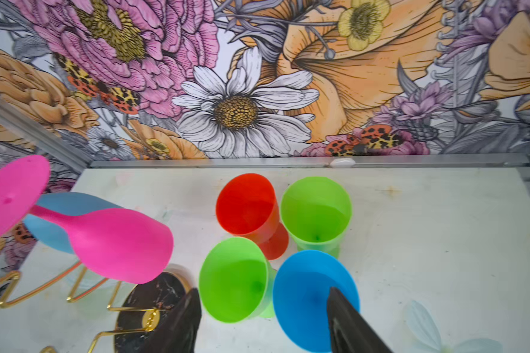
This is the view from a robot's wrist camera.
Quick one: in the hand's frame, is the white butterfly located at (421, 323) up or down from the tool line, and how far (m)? 0.212m down
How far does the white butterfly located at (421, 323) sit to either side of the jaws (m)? 0.232m to the right
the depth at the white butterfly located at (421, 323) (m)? 0.290m
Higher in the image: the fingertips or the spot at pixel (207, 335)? the fingertips
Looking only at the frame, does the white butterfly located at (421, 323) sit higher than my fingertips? no
